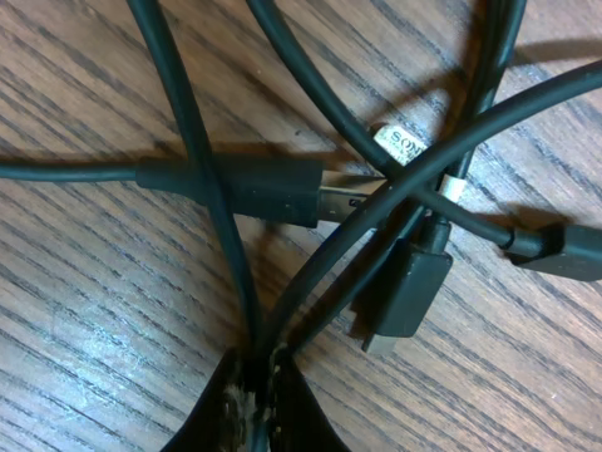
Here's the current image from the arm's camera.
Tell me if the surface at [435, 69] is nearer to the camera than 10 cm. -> yep
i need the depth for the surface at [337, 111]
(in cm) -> Its depth is about 8.0 cm.
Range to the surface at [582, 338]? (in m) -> I'd say 0.104 m.
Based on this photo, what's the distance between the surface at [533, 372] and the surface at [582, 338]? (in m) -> About 0.014 m, straight-line.
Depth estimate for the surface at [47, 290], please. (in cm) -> That's 8.9 cm.
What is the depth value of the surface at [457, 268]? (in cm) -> Around 9.6 cm.
